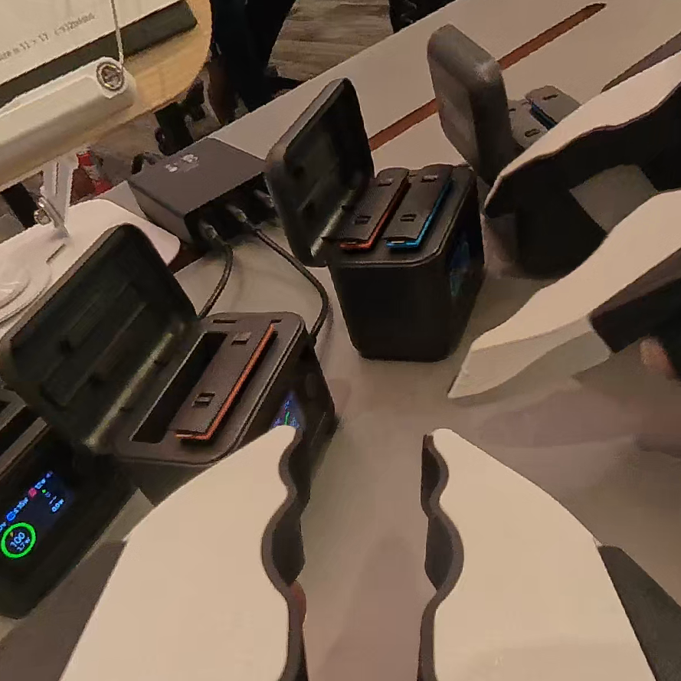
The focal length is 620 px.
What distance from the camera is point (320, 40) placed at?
3540 mm

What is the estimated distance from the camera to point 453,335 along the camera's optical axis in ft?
0.868

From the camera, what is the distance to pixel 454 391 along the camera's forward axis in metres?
0.201

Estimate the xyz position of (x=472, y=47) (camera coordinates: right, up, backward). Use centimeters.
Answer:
(5.4, 10.8, -27.2)

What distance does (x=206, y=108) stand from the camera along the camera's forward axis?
302.9 cm

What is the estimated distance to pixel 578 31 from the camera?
0.539 metres

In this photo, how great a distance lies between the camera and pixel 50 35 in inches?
12.57

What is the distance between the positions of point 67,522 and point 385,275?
0.152m

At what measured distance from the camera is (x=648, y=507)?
0.606 feet

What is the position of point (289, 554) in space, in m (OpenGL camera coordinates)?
(-0.008, -0.037, -0.100)

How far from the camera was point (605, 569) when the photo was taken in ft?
0.268

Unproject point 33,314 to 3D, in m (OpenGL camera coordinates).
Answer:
(-0.089, 0.004, -0.194)

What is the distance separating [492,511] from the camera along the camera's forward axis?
9.5 centimetres
